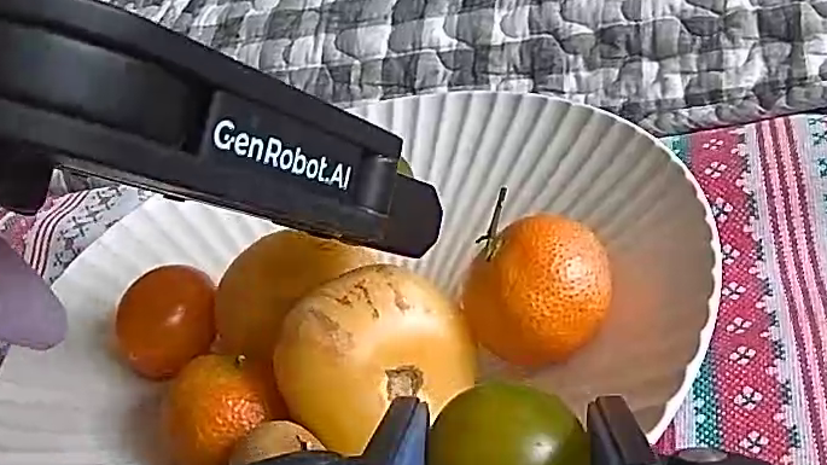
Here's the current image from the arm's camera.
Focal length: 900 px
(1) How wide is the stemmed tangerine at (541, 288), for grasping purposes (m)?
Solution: 0.041 m
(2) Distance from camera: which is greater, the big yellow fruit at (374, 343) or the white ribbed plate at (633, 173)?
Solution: the white ribbed plate
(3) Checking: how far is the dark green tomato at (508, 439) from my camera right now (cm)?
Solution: 13.5 cm
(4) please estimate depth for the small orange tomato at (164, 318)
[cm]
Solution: 25.0 cm
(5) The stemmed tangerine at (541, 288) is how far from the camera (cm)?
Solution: 21.4 cm
